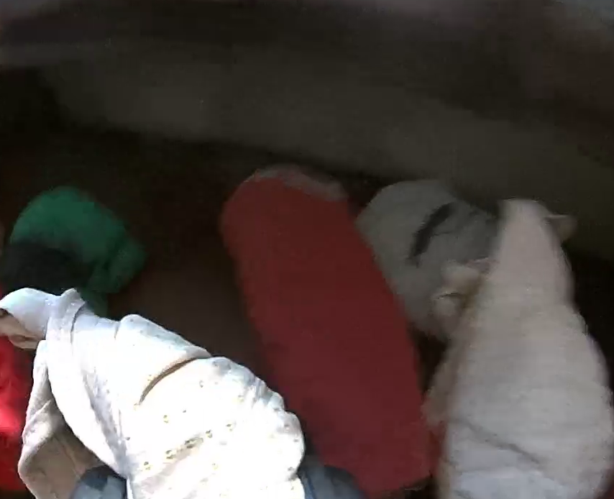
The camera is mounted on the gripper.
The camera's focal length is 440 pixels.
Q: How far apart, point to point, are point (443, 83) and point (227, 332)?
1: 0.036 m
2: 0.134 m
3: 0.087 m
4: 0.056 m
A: 2
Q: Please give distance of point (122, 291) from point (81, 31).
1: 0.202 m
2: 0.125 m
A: 2
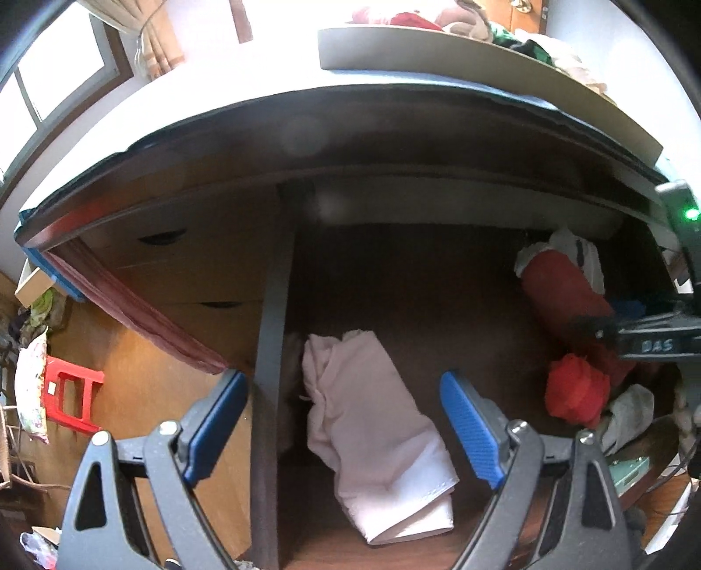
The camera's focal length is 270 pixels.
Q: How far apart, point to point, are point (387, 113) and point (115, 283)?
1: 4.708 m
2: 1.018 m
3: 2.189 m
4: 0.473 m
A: 4
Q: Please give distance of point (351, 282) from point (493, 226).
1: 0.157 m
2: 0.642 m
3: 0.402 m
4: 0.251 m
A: 1
